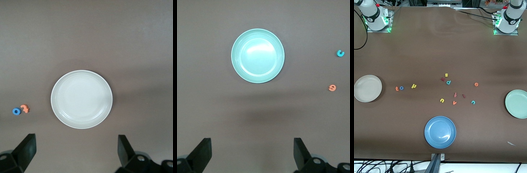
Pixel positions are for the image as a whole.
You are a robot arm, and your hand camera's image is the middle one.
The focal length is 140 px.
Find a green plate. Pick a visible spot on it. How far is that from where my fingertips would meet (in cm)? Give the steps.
Where the fingertips would meet: pixel (253, 140), depth ≈ 16.4 cm
Green plate: pixel (257, 55), depth ≈ 53.4 cm
Ahead = object depth - fingertip depth = 53.4 - 16.4 = 37.0 cm
Right of the fingertips ≈ -0.4 cm
Down from the fingertips ≈ -18.6 cm
Distance = sqrt(ahead^2 + right^2 + down^2) = sqrt(37.0^2 + (-0.4)^2 + (-18.6)^2) = 41.4 cm
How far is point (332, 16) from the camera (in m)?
0.50
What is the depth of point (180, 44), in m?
0.55
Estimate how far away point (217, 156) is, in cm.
62.8
